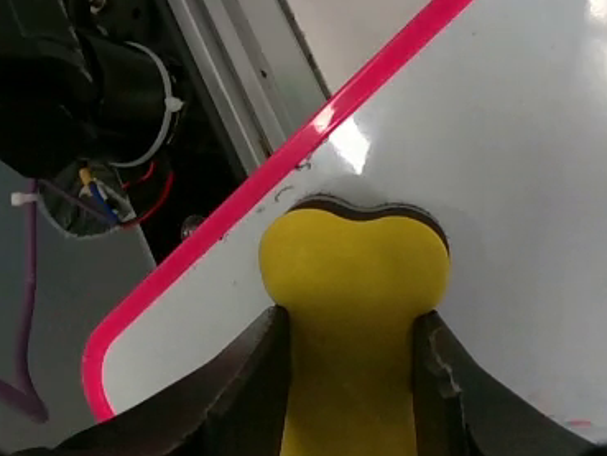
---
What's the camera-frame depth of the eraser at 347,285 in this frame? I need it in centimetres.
13.4 cm
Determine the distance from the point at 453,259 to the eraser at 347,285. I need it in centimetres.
2.8 cm
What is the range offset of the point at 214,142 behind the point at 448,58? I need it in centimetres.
21.3 cm
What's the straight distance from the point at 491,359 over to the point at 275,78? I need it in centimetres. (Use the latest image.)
23.0 cm
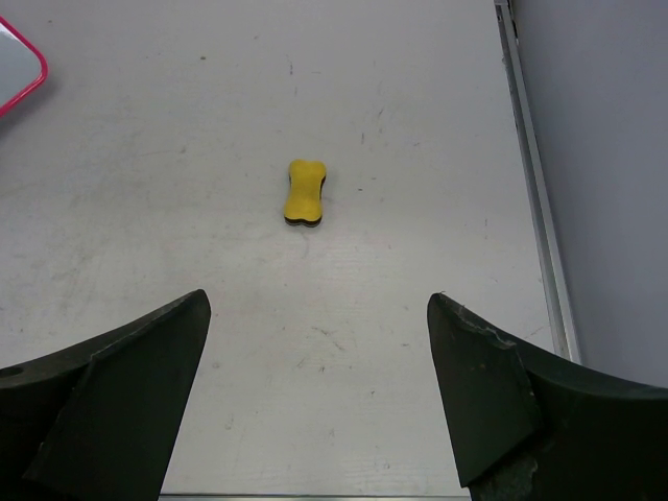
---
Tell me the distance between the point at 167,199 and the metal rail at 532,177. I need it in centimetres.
41.7 cm
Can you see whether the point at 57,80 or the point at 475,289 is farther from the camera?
the point at 57,80
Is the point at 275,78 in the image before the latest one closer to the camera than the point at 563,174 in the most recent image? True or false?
true
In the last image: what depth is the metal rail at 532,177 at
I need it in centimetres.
47.7 cm
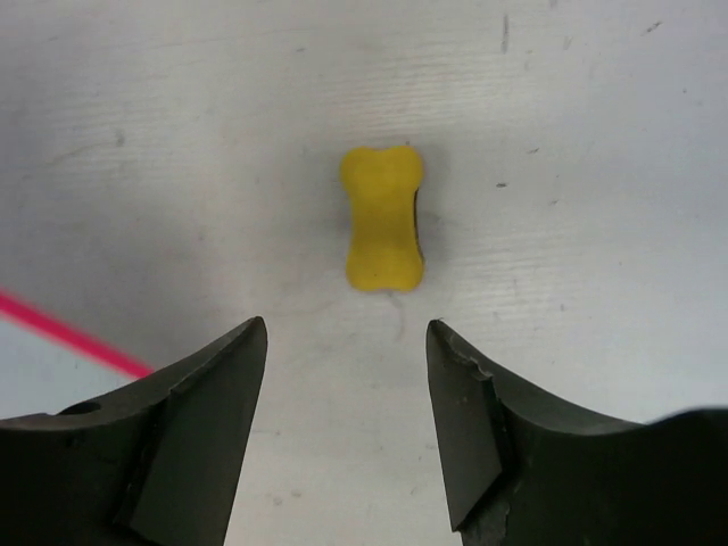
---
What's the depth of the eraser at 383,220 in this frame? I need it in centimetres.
21.9 cm
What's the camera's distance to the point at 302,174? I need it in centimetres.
23.6 cm
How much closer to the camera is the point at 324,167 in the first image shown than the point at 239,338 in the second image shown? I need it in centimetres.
24.9 cm
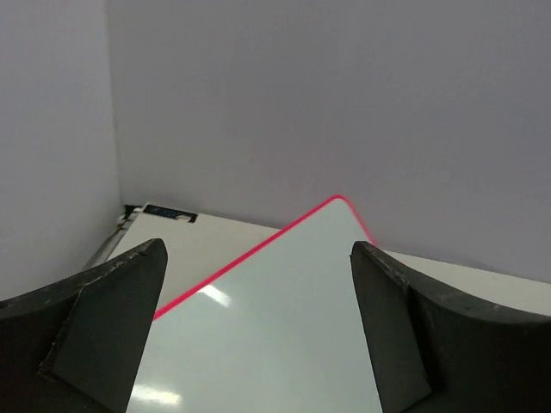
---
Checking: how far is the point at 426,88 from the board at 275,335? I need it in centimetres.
46.6 cm
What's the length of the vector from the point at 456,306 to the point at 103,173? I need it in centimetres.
66.7 cm
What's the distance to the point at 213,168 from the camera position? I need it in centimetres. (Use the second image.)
45.7 cm
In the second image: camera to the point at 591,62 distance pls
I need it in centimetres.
43.0 cm
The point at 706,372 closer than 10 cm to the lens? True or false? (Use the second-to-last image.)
false
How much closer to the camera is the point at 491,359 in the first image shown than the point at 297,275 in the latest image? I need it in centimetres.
24.9 cm
